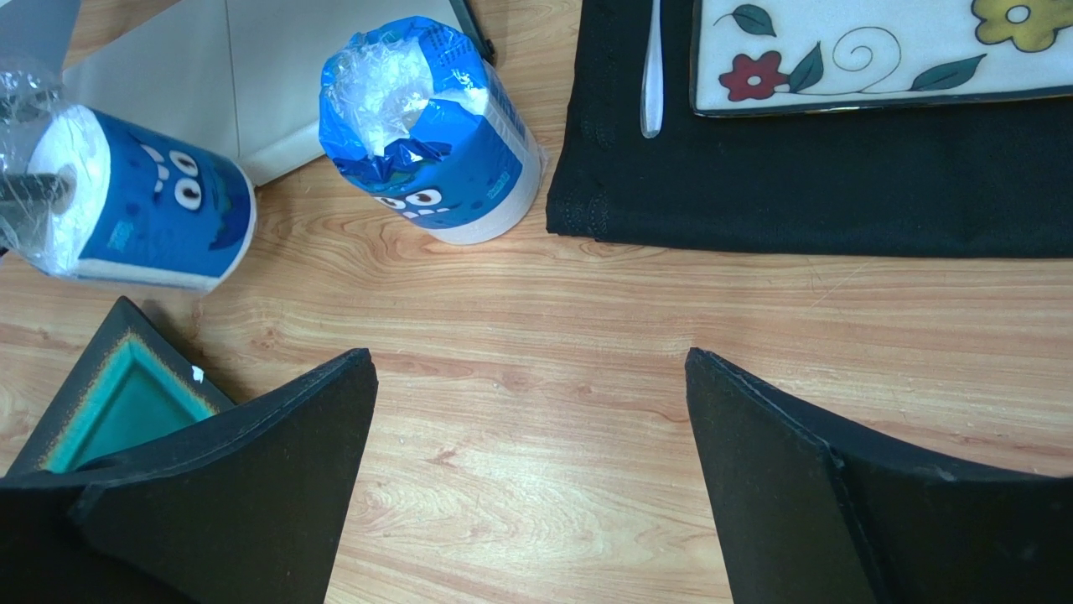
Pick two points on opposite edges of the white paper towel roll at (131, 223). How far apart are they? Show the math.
True span ≈ 10.2 cm
Opposite edges: (111, 280), (163, 136)
Span in the image = √((163 − 111)² + (280 − 136)²) = 153 px
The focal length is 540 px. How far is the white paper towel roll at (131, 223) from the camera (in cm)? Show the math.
Depth = focal length × true span ÷ span in the image = 540 × 10.2 ÷ 153 = 36.0 cm
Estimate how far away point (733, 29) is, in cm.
35.2
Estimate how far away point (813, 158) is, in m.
0.33
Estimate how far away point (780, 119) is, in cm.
33.7
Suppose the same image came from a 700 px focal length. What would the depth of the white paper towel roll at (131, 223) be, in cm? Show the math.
Depth = focal length × true span ÷ span in the image = 700 × 10.2 ÷ 153 = 46.7 cm
